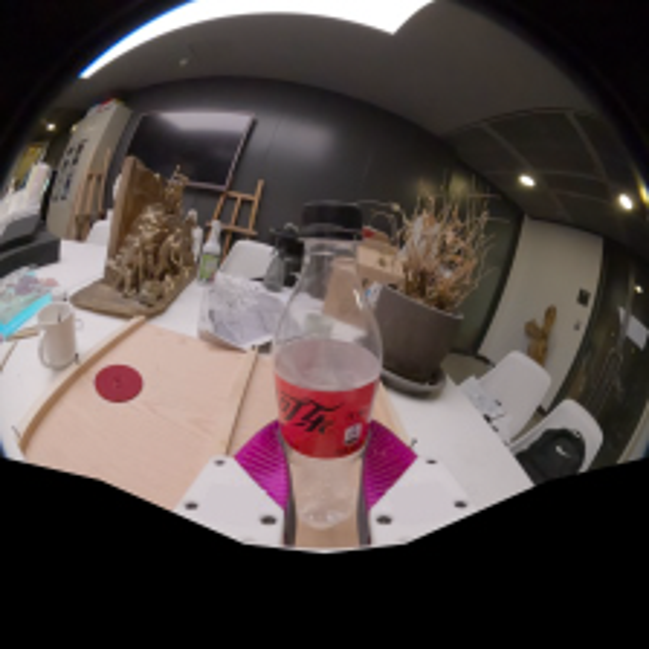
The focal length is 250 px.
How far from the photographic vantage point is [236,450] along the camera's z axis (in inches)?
10.72

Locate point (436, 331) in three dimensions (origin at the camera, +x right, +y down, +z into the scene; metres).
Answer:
(0.235, 0.018, 0.506)

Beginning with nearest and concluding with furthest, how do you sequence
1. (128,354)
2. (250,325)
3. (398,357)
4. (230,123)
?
1. (128,354)
2. (398,357)
3. (250,325)
4. (230,123)

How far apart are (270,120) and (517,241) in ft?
12.874

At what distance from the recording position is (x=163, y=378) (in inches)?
13.31

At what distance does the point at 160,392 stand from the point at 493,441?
2.135 ft

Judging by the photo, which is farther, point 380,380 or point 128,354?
point 380,380

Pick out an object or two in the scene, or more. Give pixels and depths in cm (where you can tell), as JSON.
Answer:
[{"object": "clear plastic bottle", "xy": [325, 392]}, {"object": "pale wooden board", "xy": [146, 407], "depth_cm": 26.9}, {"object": "crumpled clear bag", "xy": [256, 314]}, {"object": "white table", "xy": [465, 436], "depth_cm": 42.9}]

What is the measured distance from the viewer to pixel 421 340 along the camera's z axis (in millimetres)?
517

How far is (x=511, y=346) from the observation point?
3.350 m

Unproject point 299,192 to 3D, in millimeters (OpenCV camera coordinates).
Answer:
(-259, -1286, 2257)

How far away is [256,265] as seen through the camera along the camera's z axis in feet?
5.859

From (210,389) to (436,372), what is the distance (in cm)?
54.9

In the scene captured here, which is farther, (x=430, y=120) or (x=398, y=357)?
(x=430, y=120)

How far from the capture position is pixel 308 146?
208.7 centimetres

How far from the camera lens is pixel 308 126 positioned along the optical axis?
199.6 cm

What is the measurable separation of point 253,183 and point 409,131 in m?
1.879

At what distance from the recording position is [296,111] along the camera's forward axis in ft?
6.252
